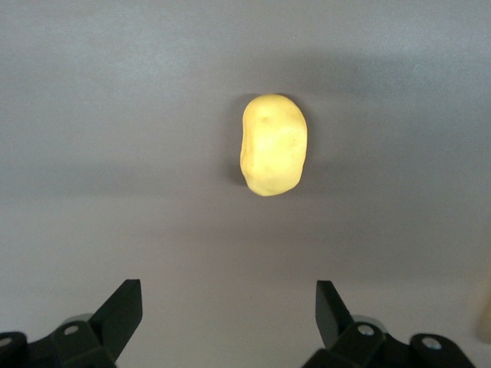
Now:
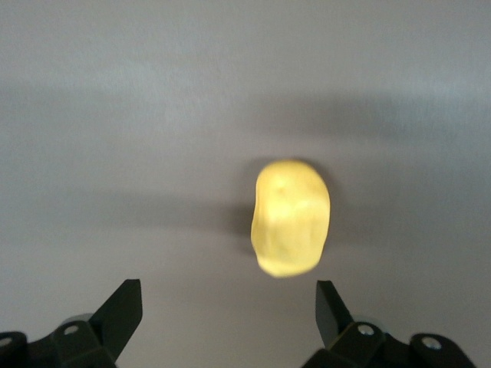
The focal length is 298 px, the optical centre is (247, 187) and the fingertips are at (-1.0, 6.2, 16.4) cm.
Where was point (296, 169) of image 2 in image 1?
[277, 100]
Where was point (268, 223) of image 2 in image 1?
[255, 147]
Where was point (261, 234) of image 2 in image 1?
[249, 159]
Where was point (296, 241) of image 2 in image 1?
[279, 161]
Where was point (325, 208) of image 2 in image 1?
[303, 133]
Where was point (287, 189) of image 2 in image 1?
[270, 118]
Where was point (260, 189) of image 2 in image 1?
[247, 119]
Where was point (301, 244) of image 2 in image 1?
[283, 163]
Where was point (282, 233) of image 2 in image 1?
[268, 155]
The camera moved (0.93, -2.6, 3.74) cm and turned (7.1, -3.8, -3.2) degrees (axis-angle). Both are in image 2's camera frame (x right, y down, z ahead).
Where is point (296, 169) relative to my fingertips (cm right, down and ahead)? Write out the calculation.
Match in image 1: (277, 100)
Lens distortion: small
Corrected for the turn = (277, 100) rotated by (-7.1, 3.8, 3.2) degrees = (300, 141)
Disparity in y = 141 − 169 = -28 px
Pixels from centre = 141 − 187 = -46 px
Depth = (focal length × move down − pixels from centre × move ahead) ÷ disparity = (298 × (-2.6) − (-46) × 3.74) ÷ (-28) = (-774.8 − (-172.04)) ÷ (-28) = -602.76 ÷ (-28) = 21.5 cm
Right of the camera = (x − centre x) × depth ÷ focal length = (296 − 247) × 21.5 ÷ 298 = 3.5 cm
Down from the camera = (y − centre y) × depth ÷ focal length = (169 − 187) × 21.5 ÷ 298 = -1.3 cm
From the fingertips = (right, down, depth) − fingertips = (3.5, -1.3, 21.5) − (-1.0, 6.2, 16.4) = (4.5, -7.5, 5.1) cm
Is that point where the fingertips would close? no
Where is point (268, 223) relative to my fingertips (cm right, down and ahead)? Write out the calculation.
Match in image 1: (255, 147)
Lens distortion: small
Corrected for the turn = (255, 147) rotated by (-7.1, 3.8, 3.2) degrees = (276, 185)
Disparity in y = 185 − 223 = -38 px
Pixels from centre = 185 − 187 = -2 px
Depth = (focal length × move down − pixels from centre × move ahead) ÷ disparity = (298 × (-2.6) − (-2) × 3.74) ÷ (-38) = (-774.8 − (-7.48)) ÷ (-38) = -767.32 ÷ (-38) = 20.2 cm
Right of the camera = (x − centre x) × depth ÷ focal length = (268 − 247) × 20.2 ÷ 298 = 1.4 cm
Down from the camera = (y − centre y) × depth ÷ focal length = (223 − 187) × 20.2 ÷ 298 = 2.4 cm
From the fingertips = (right, down, depth) − fingertips = (1.4, 2.4, 20.2) − (-1.0, 6.2, 16.4) = (2.4, -3.8, 3.8) cm
Is that point where the fingertips would close? no
